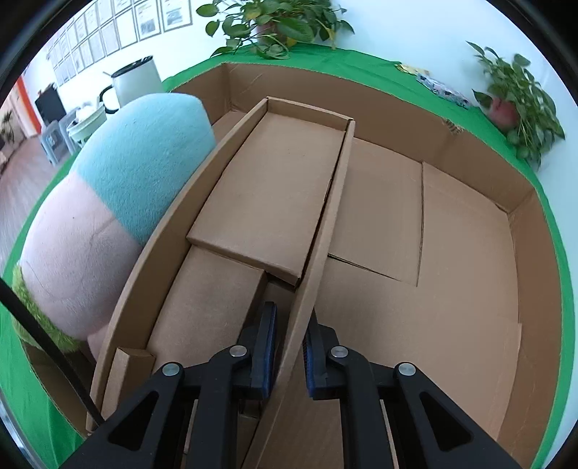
the spot at <187, 290> depth from viewpoint - 108 mm
extra depth of the spot at <426, 146> over the spot at <345, 360> - 129 mm
further back: the cardboard divider at <327, 231> or the spot at <368, 206> - the spot at <368, 206>
spatial distance the cardboard divider at <327, 231> to the spot at <345, 360> - 59 mm
the spot at <314, 347> compared to the spot at <423, 159>, nearer - the spot at <314, 347>
the spot at <129, 289> z distance from camera - 83 mm
straight-line distance the spot at <129, 289> to the spot at <314, 347> - 87 mm
